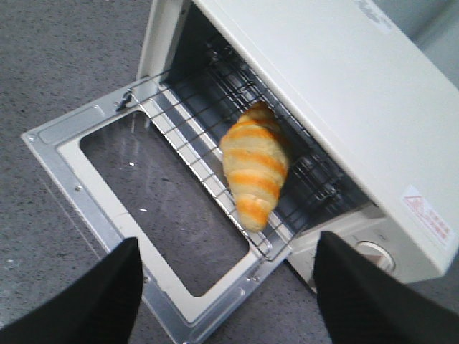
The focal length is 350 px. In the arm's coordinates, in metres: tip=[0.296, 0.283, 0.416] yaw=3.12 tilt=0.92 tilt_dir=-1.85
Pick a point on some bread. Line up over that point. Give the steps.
Bread: pixel (252, 165)
Spot straight below the gripper: (140, 335)
Error right in the picture ≈ 0.084 m
Error up in the picture ≈ 0.146 m
Picture right, in the arm's axes = (cos(yaw), sin(yaw)) = (cos(3.12), sin(3.12)) = (-1.000, 0.022)
Picture up, in the arm's axes = (-sin(yaw), cos(yaw)) = (-0.022, -1.000)
Move = error right × picture right + error up × picture up = 0.084 × (-1.000, 0.022) + 0.146 × (-0.022, -1.000) = (-0.087, -0.144) m
Goal = tip + move = (0.296, 0.283) + (-0.087, -0.144) = (0.209, 0.139) m
Distance to move = √((-0.087)² + (-0.144)²) = 0.168 m
Lined up before the move (within 0.02 m)? 0.168 ≥ 0.02, so no
